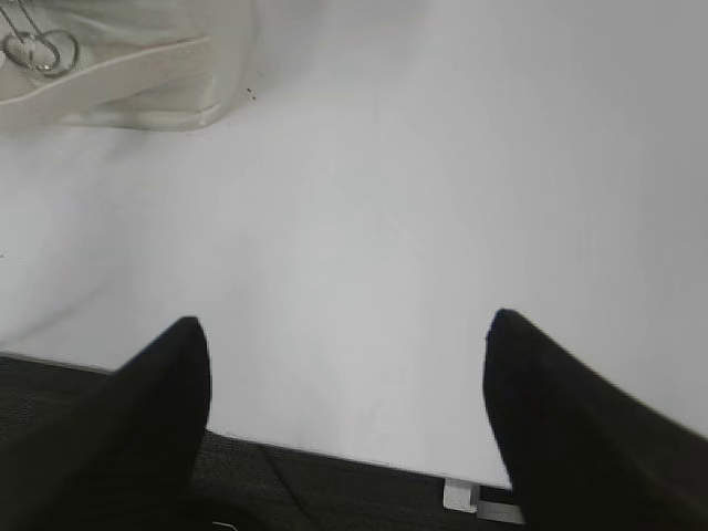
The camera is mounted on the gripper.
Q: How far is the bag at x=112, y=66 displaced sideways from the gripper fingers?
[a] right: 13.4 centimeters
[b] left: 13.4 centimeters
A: b
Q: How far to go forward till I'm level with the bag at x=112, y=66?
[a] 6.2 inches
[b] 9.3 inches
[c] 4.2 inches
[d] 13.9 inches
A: b
